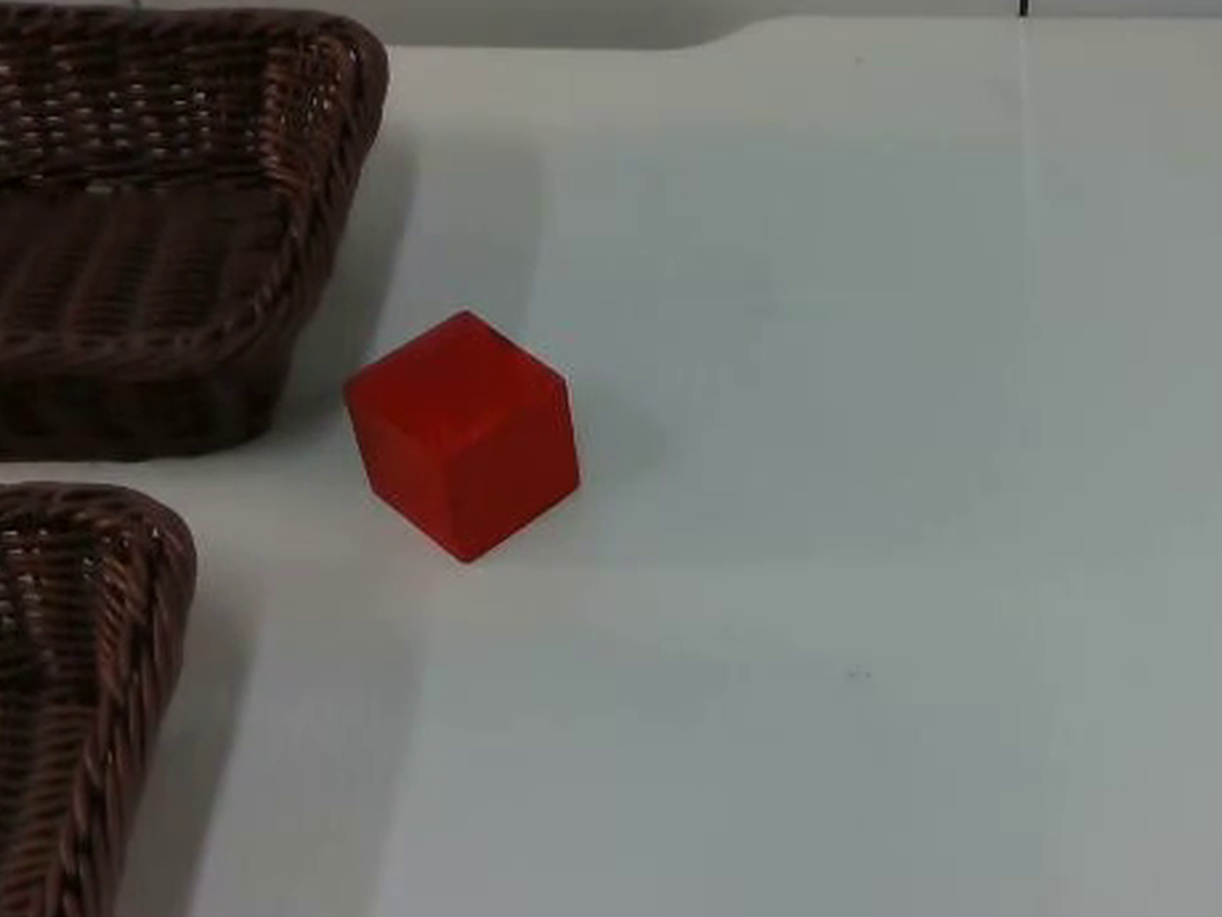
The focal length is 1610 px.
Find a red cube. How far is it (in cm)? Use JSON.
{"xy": [460, 431], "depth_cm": 48.9}
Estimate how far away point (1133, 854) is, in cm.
44.7
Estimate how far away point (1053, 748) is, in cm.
47.0
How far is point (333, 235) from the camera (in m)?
0.528
